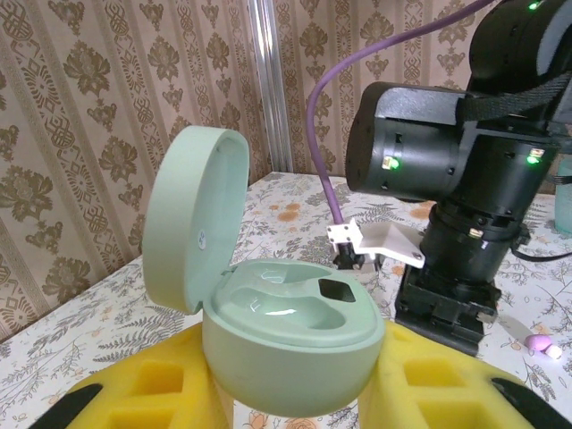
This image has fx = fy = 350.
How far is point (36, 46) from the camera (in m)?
0.439
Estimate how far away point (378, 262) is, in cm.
27.9
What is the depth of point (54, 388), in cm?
35.6
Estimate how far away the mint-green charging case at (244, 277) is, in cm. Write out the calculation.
True size ≈ 6.3 cm
Endpoints: (159, 171), (346, 404)
Size in the image = √((346 - 159)² + (404 - 171)²) = 299 px
Distance = focal length × true size / size in the image = 350 × 6.3 / 299 = 7.4 cm
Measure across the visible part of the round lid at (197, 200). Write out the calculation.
True size ≈ 4.2 cm
Endpoints: (172, 308), (215, 127)
Size in the image = √((215 - 172)² + (308 - 127)²) = 186 px
